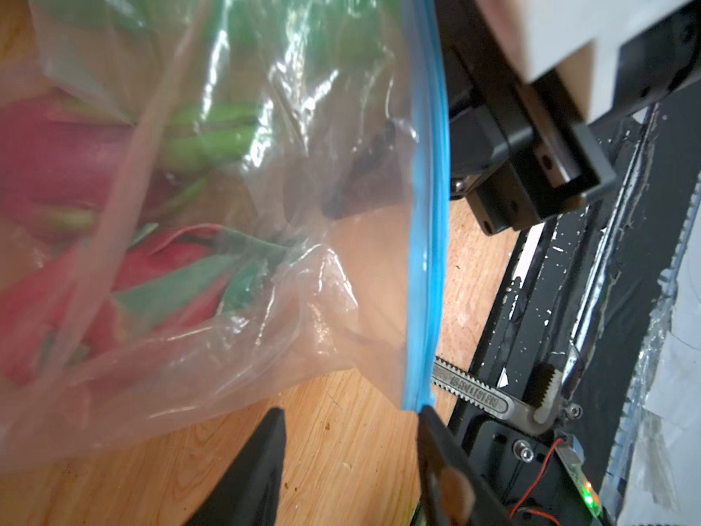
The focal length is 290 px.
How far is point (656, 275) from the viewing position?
24.5 cm

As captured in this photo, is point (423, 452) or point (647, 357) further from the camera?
point (647, 357)

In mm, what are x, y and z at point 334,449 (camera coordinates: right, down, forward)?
(-12, 133, 229)

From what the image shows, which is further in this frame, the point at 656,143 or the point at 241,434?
the point at 656,143

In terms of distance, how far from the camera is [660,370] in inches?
9.45

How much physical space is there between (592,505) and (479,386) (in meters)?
0.099

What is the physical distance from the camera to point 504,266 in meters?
0.241

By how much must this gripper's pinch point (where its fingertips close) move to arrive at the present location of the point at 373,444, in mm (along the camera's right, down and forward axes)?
(19, 82, 133)

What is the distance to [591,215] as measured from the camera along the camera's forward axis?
0.810 ft

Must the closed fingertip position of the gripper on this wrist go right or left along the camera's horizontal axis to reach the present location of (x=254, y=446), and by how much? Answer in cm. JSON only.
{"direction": "left", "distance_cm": 2.4}

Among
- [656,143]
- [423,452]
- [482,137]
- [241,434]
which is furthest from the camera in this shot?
[656,143]

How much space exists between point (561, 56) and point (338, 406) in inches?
8.98

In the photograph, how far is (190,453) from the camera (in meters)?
0.225

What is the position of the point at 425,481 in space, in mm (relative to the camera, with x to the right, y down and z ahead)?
(22, 60, 88)

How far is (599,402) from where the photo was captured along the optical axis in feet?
0.772

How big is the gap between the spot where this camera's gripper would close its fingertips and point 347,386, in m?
0.141

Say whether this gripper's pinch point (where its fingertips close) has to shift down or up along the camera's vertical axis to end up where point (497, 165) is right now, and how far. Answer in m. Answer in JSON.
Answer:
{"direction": "up", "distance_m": 0.086}

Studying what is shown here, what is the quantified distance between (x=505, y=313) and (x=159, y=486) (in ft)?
0.963

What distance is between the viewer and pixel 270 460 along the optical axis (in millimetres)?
81

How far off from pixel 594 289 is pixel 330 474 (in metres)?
0.251

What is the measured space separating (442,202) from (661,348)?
0.275 m

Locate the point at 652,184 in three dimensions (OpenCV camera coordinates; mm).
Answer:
(252, -62, 247)

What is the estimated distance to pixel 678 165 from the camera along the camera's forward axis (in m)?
0.248

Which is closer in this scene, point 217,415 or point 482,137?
point 482,137

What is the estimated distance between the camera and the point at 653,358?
9.47 inches

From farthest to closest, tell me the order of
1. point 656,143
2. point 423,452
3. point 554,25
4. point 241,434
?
point 656,143
point 241,434
point 423,452
point 554,25
